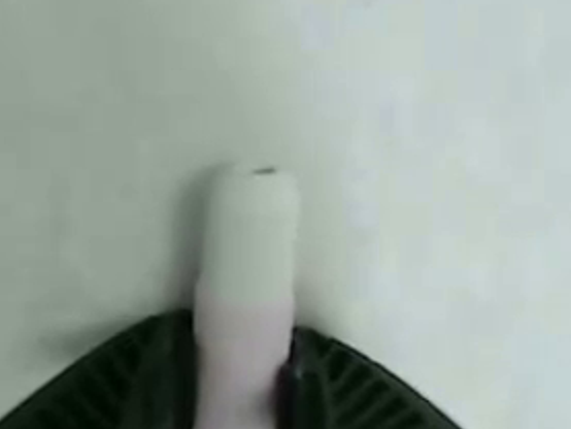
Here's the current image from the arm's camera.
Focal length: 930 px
**Question:** How far away from the viewer does the white pen located at (x=248, y=234) sit, in cm? Round it.
**Answer:** 14

**Question:** How far away from the viewer does the spot at pixel (x=536, y=3) sit, in cm? Round it.
**Answer:** 15

**Question:** Out of the spot at pixel (x=483, y=265) and the spot at pixel (x=227, y=382), which is closer in?
**Answer:** spot at pixel (x=227, y=382)

**Question:** From the camera, how far is the spot at pixel (x=359, y=258), in cm? Round it.
**Answer:** 16

**Question:** Say the depth of the spot at pixel (x=285, y=64). Use cm. Round it.
**Answer:** 15

